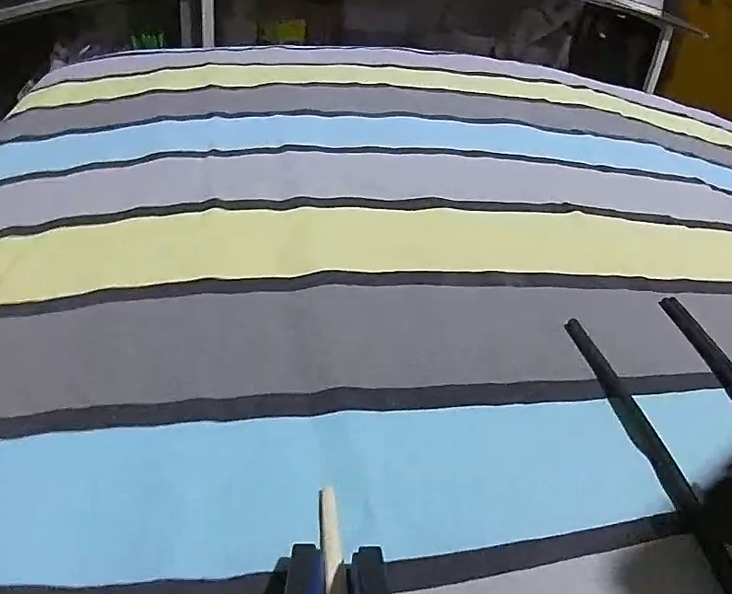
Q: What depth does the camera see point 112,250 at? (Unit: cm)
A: 19
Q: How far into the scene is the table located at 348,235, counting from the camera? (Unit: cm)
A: 21
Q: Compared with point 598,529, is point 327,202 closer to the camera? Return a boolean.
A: False
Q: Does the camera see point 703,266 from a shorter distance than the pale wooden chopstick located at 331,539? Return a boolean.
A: False
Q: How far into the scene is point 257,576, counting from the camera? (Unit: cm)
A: 11
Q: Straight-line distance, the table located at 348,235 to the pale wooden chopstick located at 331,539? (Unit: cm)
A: 12
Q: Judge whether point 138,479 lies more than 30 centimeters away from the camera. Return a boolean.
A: False
